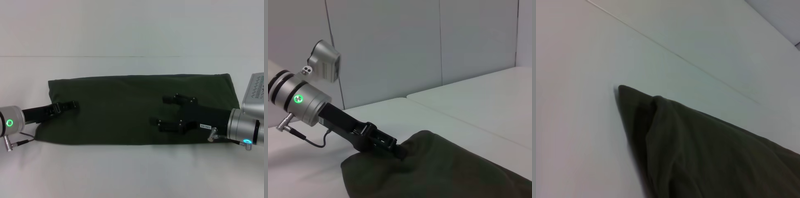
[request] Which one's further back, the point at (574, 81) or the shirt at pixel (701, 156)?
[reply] the shirt at pixel (701, 156)
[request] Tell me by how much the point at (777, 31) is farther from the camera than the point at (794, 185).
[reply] ~654 mm
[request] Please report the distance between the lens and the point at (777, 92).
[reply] ~535 mm
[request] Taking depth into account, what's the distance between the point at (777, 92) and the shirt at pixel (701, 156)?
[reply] ~356 mm
